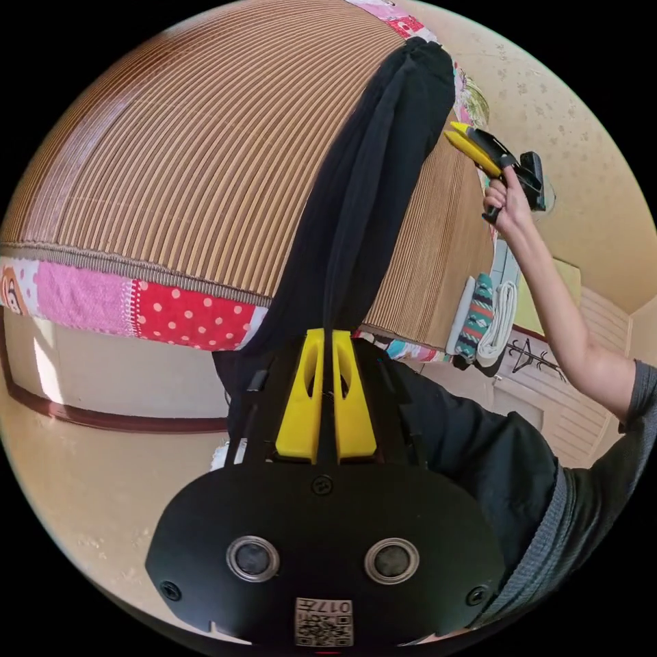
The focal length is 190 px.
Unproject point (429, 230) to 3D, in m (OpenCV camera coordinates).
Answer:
(0.218, -0.233, 0.365)

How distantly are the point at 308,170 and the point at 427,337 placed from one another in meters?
0.522

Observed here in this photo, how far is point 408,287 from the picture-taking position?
1.213ft

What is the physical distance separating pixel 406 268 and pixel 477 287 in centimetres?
59.9

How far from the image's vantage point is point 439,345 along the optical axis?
0.678 metres

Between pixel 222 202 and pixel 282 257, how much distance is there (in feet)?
0.268

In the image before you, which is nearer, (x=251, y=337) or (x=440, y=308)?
(x=251, y=337)

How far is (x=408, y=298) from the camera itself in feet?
1.257

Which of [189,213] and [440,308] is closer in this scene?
[189,213]

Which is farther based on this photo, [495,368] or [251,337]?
[495,368]

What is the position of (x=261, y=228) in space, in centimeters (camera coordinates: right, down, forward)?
(-6.8, -10.3, 16.2)

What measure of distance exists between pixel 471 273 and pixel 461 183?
439mm

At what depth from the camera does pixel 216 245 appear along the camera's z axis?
0.142 m

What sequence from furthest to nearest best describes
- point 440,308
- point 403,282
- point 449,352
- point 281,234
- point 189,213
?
point 449,352, point 440,308, point 403,282, point 281,234, point 189,213

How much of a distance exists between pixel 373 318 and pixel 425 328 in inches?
10.34

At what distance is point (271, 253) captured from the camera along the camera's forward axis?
0.177 m

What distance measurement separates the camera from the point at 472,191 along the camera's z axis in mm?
512

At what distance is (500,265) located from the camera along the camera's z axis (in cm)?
165.0

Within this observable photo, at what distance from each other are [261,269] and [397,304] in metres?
0.264

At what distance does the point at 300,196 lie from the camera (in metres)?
0.173

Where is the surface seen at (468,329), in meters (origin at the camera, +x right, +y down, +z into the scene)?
(0.587, -0.023, 0.713)

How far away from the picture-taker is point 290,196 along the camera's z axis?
166mm

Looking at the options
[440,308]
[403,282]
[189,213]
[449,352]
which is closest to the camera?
[189,213]
